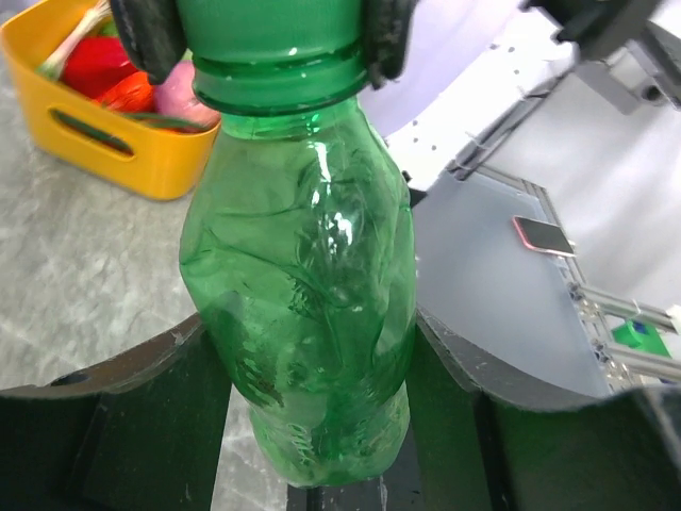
> Guess how far the spot at pixel column 495, row 422 is from the lens.
A. 0.027m
B. 0.060m
C. 0.013m
D. 0.132m
B.
> Looking at this photo, what's the depth of the spot at pixel column 68, row 153?
A. 0.440m
B. 0.624m
C. 0.883m
D. 1.251m
A.
> Assess if the spot at pixel column 295, row 247 is at a larger distance from the camera than the spot at pixel column 659, row 411.
A. No
B. Yes
B.
> dist the spot at pixel column 438, row 345 to the spot at pixel column 623, row 333?
A. 4.962m
B. 1.545m
C. 2.769m
D. 0.862m
D.
> Estimate the extra distance from the camera to the spot at pixel column 623, row 333 compared with the spot at pixel column 438, row 345.
A. 0.681m
B. 0.324m
A.
